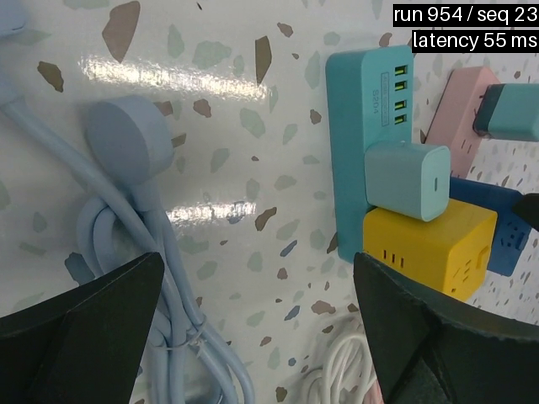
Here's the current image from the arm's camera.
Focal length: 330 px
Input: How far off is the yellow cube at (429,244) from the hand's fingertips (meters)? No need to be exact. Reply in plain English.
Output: Distance from the fingertips to the yellow cube at (429,244): 0.10 m.
